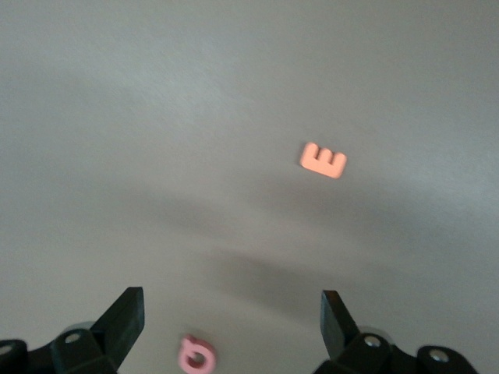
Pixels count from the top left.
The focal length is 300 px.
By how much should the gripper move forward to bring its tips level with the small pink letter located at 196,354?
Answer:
Approx. 10.9 cm.
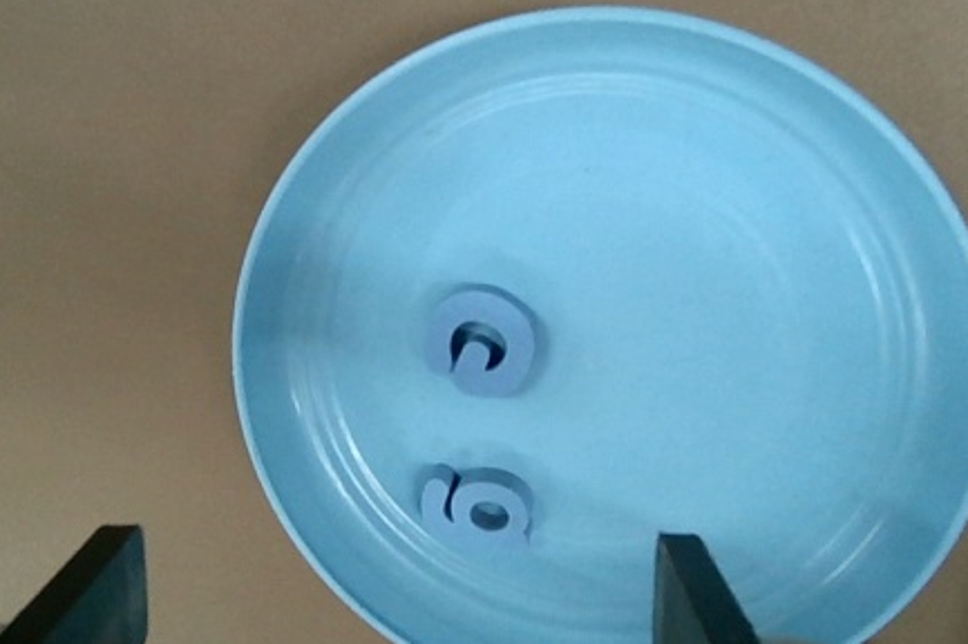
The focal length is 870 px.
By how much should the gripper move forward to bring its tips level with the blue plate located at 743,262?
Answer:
Approx. 7.2 cm.
